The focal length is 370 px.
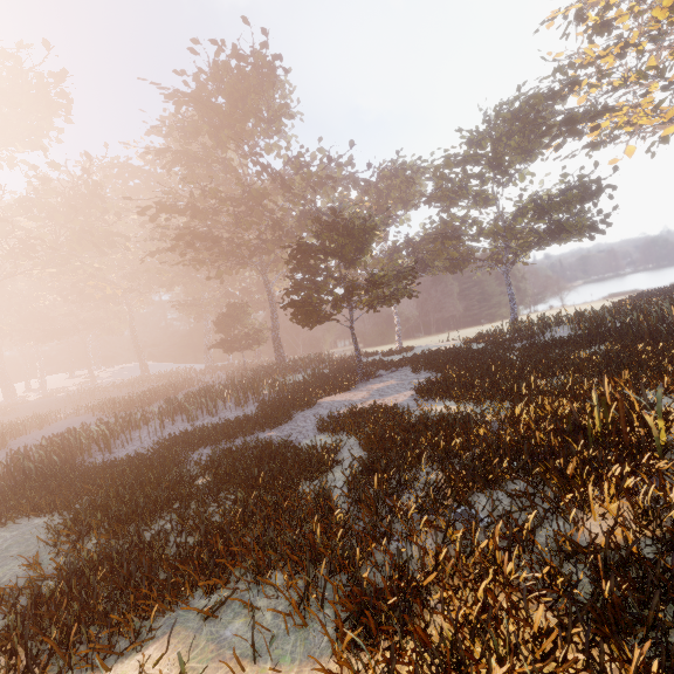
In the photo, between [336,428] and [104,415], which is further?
[104,415]

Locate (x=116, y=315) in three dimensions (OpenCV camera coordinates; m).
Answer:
(-34.30, -3.50, 58.94)

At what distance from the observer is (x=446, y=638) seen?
342 cm

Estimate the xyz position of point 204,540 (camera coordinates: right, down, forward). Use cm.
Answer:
(-209, 320, 610)

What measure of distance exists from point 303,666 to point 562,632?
7.66ft

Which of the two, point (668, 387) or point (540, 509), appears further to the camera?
point (668, 387)

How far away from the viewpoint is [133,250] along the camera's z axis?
46.1 m

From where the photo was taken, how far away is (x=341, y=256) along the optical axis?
17488 millimetres

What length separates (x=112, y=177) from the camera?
49.2 metres

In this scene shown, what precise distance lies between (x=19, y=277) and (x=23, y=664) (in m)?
61.8

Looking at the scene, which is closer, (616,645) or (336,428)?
(616,645)

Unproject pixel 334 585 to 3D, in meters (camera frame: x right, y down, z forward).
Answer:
(-0.03, 2.74, 4.25)

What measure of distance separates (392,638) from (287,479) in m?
4.95

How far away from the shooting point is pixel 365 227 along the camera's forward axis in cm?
1815

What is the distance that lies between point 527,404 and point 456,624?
6.76 metres

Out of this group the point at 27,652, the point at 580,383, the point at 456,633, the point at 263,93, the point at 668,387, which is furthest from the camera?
the point at 263,93

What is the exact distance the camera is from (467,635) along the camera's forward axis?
11.7ft

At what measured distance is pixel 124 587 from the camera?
5.28 metres

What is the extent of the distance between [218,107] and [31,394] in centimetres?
5950

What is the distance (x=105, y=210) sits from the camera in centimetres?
3580

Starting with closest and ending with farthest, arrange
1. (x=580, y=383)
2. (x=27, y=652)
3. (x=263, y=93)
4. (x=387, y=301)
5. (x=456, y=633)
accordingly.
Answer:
(x=456, y=633)
(x=27, y=652)
(x=580, y=383)
(x=387, y=301)
(x=263, y=93)

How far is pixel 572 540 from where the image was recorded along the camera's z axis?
4.15 metres

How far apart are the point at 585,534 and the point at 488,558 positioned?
48.8 inches
